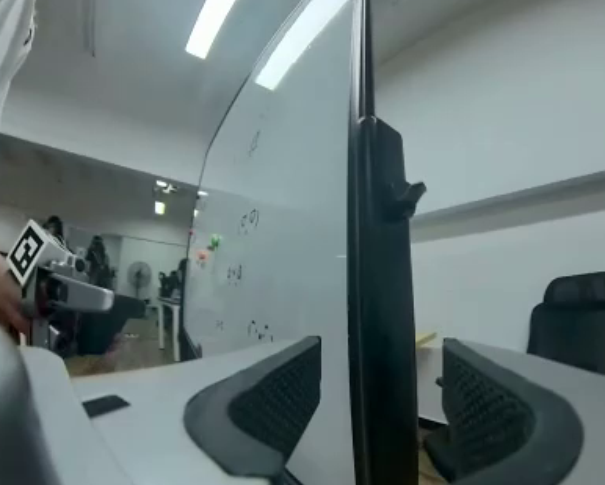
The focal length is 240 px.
Give the depth of pixel (590, 214) relative to the camera. Round it. Answer in a sentence.
=> From where the picture was taken, pixel (590, 214) is about 0.6 m away.
Can you measure pixel (434, 275) to pixel (590, 214)? Round it. Answer in a sentence.
=> The distance separating pixel (434, 275) and pixel (590, 214) is roughly 1.0 m.
Tell me whether pixel (220, 104) is closer to the camera than pixel (434, 277).
=> No
Find the depth of pixel (315, 13). Round it. Answer in a sentence.
=> Pixel (315, 13) lies at roughly 0.3 m from the camera.
